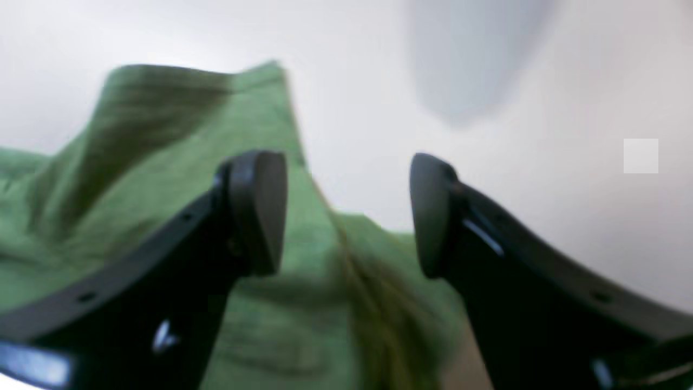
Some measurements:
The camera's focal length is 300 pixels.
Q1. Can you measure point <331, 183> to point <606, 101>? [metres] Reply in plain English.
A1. The straight-line distance between point <331, 183> and point <606, 101> is 0.193 m.

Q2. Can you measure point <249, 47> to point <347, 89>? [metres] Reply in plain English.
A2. The straight-line distance between point <249, 47> and point <347, 89> is 0.077 m.

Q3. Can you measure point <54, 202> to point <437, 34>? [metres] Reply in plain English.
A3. The straight-line distance between point <54, 202> and point <437, 34> is 0.262 m.

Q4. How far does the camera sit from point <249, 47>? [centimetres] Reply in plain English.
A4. The range from the camera to point <249, 47> is 21.0 cm.

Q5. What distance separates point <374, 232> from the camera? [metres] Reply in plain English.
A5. In camera coordinates, point <374, 232> has a depth of 0.180 m.

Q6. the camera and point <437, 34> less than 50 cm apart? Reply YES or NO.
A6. YES

